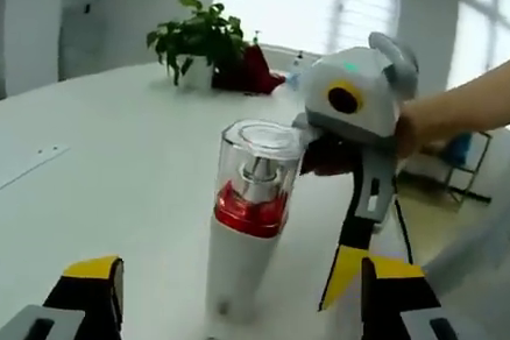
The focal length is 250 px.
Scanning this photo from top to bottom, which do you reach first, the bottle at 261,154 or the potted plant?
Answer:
the potted plant
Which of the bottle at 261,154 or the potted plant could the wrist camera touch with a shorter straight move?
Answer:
the bottle
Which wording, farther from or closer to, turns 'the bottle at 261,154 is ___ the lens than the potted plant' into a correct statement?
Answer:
closer to
